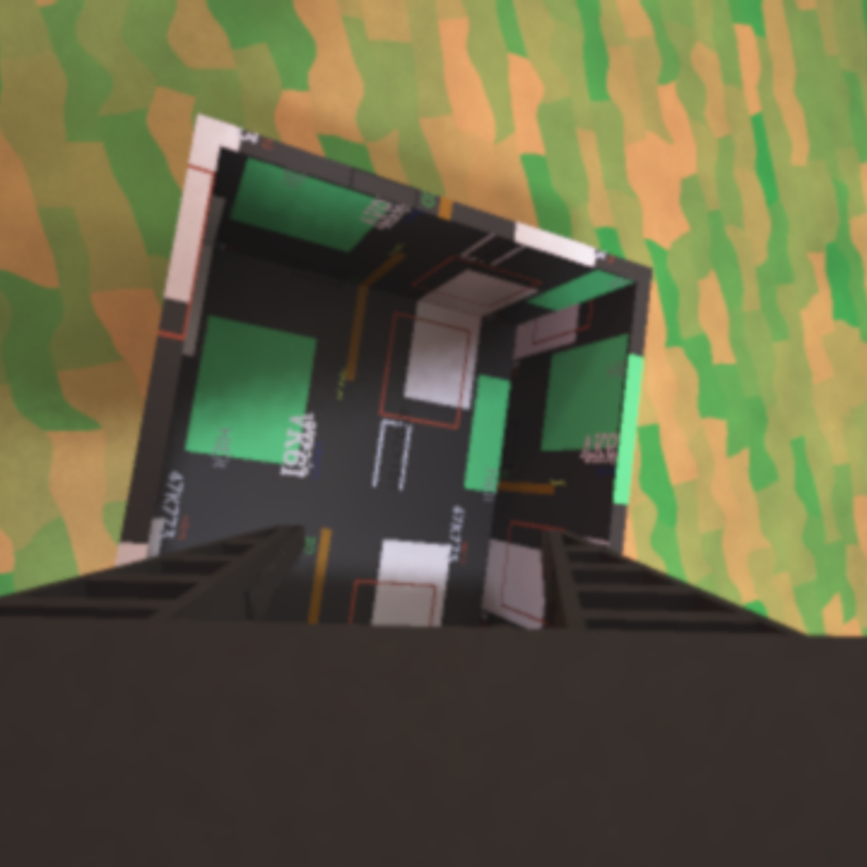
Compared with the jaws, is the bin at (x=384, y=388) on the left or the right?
left

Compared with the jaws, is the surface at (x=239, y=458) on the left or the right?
left

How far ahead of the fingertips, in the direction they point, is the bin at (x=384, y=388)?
about 0.105 meters

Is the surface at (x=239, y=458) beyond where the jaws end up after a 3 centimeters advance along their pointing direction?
yes

